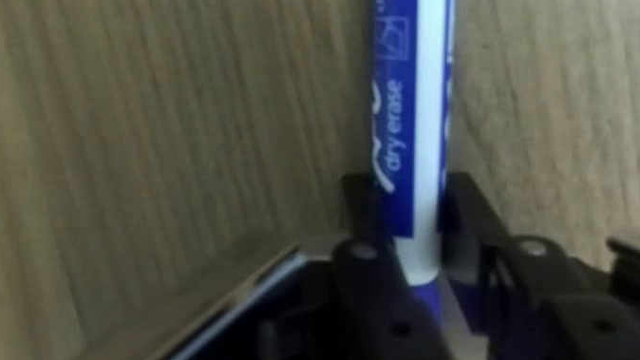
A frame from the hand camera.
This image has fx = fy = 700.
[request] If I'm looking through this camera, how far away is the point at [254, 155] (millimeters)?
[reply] 181
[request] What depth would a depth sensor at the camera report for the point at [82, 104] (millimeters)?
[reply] 183
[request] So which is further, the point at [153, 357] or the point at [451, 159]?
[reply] point at [451, 159]
